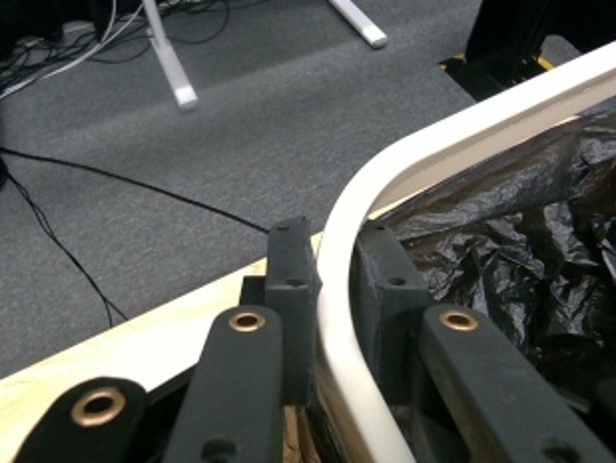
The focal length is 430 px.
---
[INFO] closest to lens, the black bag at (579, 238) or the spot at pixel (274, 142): The black bag at (579, 238).
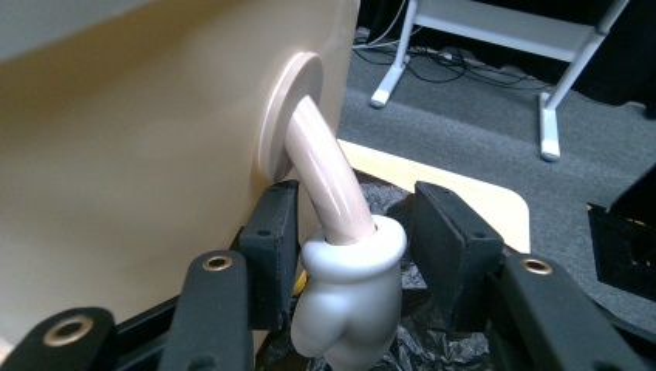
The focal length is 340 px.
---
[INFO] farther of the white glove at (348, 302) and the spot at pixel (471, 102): The spot at pixel (471, 102).
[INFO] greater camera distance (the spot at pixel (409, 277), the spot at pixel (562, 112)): The spot at pixel (562, 112).
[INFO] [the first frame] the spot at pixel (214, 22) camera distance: 5.6ft.
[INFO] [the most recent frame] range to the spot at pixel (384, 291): 0.3ft.
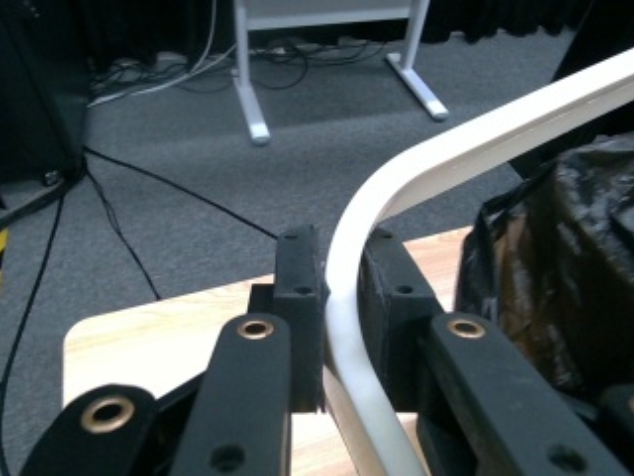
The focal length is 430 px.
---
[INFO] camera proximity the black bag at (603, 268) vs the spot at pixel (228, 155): The black bag at (603, 268).
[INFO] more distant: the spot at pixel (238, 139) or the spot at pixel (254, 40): The spot at pixel (254, 40).
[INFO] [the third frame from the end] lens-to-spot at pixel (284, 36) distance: 5.5ft.
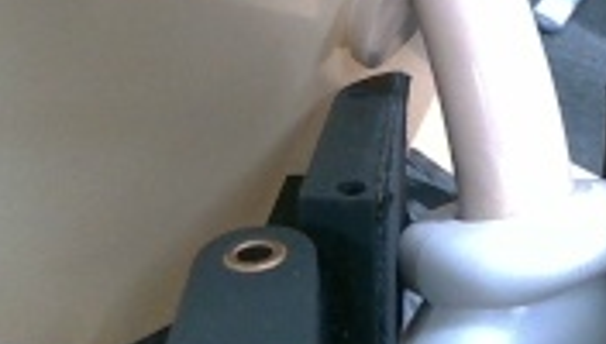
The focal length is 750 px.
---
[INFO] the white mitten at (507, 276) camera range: 0.3ft.
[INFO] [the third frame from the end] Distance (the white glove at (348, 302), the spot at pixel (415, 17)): 5.7ft.
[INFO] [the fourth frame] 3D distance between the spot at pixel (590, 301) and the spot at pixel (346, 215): 0.1ft.
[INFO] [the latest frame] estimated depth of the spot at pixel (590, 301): 0.3ft.
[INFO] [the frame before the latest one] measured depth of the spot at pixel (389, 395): 0.3ft.
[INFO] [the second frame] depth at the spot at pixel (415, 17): 5.1ft.
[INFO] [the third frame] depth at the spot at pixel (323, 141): 5.3ft.
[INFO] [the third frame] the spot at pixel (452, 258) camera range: 1.8ft.
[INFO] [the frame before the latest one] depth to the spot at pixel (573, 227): 0.6ft.
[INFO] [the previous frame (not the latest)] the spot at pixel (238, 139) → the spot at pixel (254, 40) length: 2.2ft.
